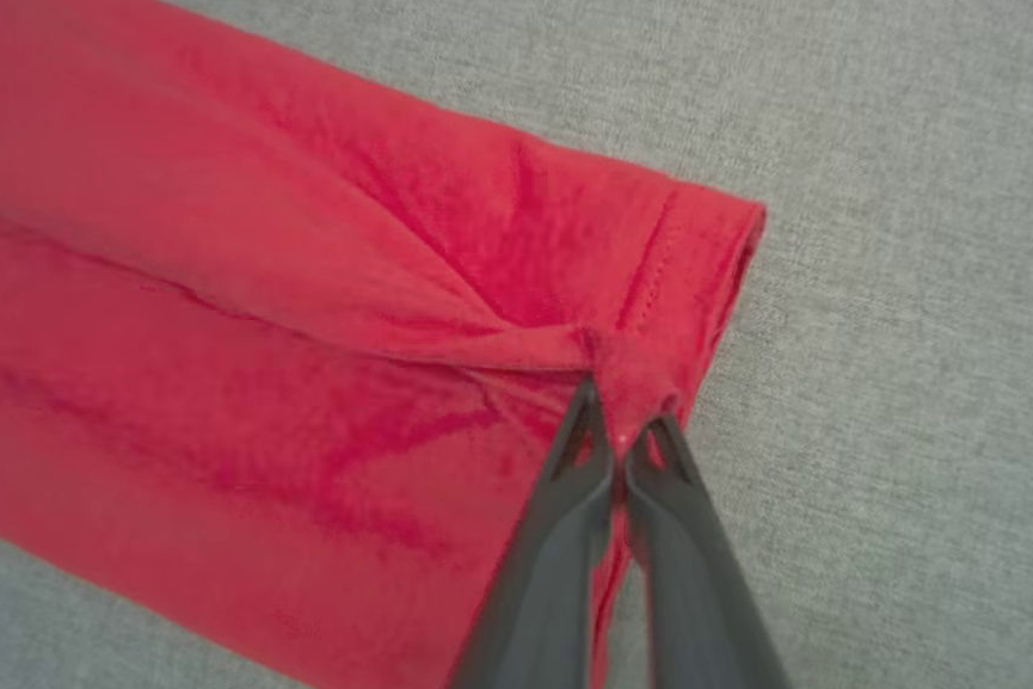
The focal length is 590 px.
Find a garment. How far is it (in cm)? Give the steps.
Pixel: (240, 293)
Endpoints: (120, 592), (302, 55)
Apparent size = √((302 − 120)² + (592 − 55)²) = 567 px
Physical size ≈ 13.9 cm
Depth = focal length × physical size ÷ apparent size = 590 × 13.9 ÷ 567 = 14.5 cm
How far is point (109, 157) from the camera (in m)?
0.141
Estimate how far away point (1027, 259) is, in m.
0.139
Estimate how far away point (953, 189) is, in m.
0.144
